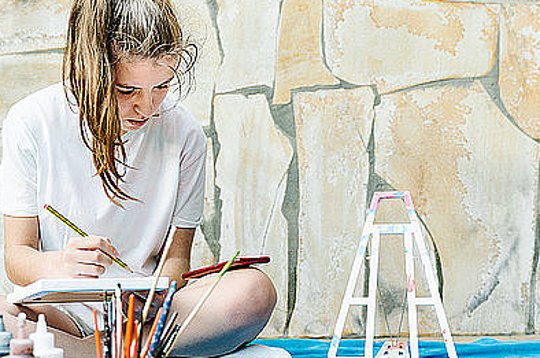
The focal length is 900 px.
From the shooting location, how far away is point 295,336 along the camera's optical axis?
238 centimetres

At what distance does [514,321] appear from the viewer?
95.9 inches

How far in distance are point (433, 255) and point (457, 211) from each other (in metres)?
0.13

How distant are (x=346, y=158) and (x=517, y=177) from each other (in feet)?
1.53

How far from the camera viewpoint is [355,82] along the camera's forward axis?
2419 millimetres

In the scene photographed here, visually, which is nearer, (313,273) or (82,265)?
(82,265)

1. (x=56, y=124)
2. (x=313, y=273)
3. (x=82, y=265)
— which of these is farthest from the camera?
(x=313, y=273)

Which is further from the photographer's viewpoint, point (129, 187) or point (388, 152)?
point (388, 152)

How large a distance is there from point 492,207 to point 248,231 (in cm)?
66

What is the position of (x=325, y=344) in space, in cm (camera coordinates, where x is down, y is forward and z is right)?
(40, 216, 13)

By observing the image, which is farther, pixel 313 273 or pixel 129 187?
pixel 313 273

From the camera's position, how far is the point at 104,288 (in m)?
1.23

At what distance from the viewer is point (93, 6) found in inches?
58.1

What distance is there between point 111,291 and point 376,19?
4.62 ft

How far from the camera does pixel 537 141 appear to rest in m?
2.46

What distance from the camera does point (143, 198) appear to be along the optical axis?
5.43 feet

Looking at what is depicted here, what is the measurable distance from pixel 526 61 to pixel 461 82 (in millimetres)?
190

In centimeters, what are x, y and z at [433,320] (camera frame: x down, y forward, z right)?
(38, 241, 44)

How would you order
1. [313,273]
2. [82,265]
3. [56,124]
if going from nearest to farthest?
[82,265] < [56,124] < [313,273]

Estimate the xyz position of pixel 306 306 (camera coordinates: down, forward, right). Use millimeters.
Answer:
(338, 2372, 96)

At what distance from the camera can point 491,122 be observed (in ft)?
8.03

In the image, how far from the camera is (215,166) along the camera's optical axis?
2.37 m

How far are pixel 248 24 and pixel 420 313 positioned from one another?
0.90m
